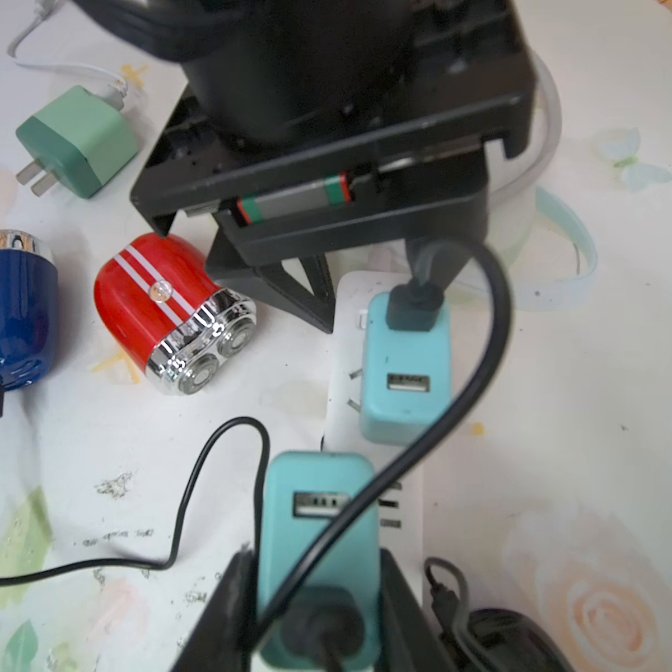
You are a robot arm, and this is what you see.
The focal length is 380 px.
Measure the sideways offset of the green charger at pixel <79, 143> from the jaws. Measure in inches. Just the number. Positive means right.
-5.0
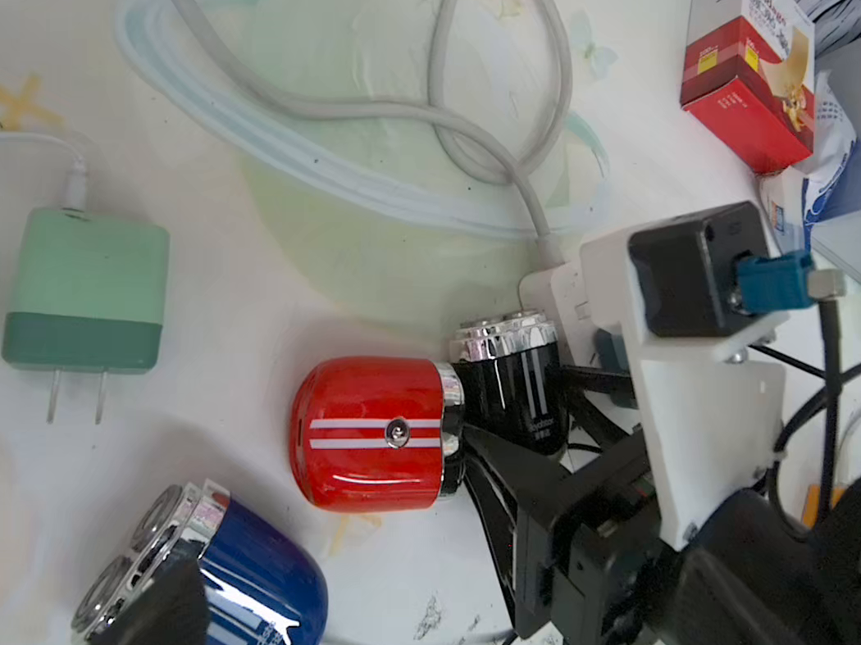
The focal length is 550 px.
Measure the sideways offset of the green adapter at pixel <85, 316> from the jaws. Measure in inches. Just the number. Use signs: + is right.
-4.4
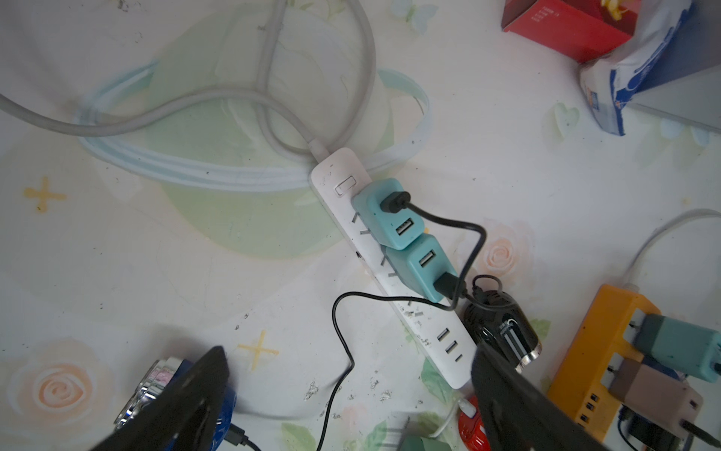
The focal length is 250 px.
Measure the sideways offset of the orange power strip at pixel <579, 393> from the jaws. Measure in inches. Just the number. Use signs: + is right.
9.3
